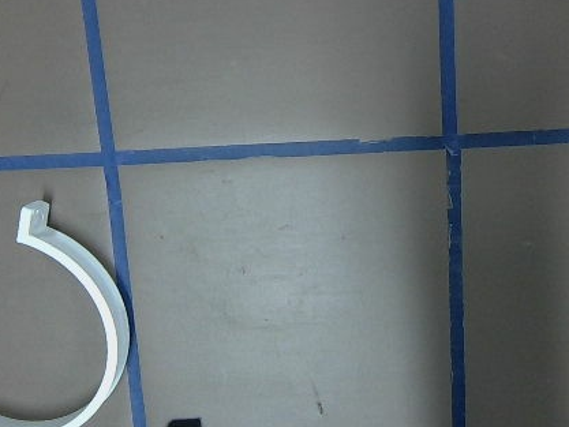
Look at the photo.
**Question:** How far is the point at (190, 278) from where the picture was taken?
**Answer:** 46.9 centimetres.

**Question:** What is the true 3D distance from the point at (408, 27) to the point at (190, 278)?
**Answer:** 23.4 centimetres.

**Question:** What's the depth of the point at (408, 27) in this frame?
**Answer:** 41.2 centimetres.

